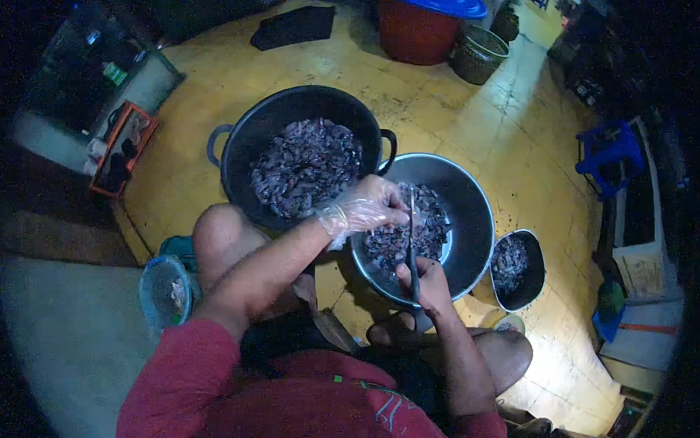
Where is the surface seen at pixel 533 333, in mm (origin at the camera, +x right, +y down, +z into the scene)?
(820, 489, 663)

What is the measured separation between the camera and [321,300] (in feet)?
2.423

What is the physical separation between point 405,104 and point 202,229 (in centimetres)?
89.6

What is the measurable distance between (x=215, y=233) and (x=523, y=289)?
0.967 meters

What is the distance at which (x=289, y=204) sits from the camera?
0.590 m

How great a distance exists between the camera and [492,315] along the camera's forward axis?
2.290 feet

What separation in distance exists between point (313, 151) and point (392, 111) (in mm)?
442

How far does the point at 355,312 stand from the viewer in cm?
71.4

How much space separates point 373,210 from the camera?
12.94 inches

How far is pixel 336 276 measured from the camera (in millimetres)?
754

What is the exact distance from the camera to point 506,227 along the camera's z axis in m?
0.760

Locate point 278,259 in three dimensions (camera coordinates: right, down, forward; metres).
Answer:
(-0.099, 0.056, 0.301)

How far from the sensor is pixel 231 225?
1.123 feet

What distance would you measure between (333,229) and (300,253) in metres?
0.059

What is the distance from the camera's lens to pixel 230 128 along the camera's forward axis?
0.536 meters

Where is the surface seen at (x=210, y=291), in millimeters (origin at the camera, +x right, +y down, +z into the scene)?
(-210, 106, 283)
